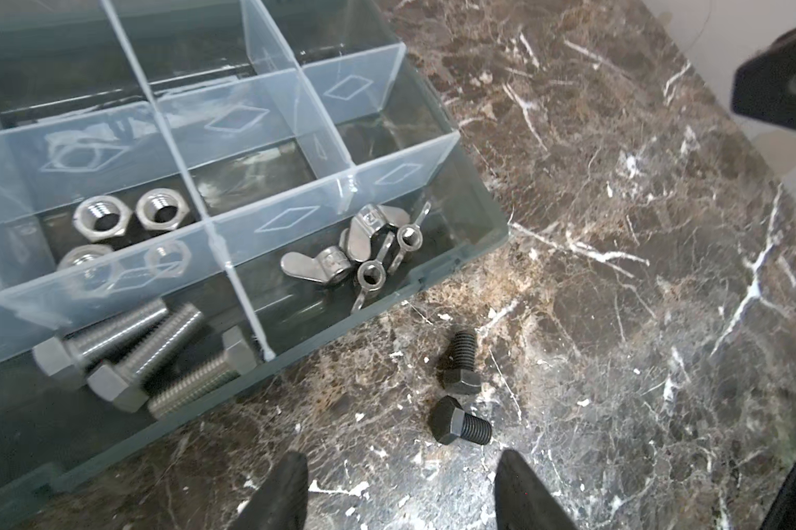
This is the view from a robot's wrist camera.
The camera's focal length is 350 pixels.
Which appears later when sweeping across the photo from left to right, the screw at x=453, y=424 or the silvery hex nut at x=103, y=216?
the screw
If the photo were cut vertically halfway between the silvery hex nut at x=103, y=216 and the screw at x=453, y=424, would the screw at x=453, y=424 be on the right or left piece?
right
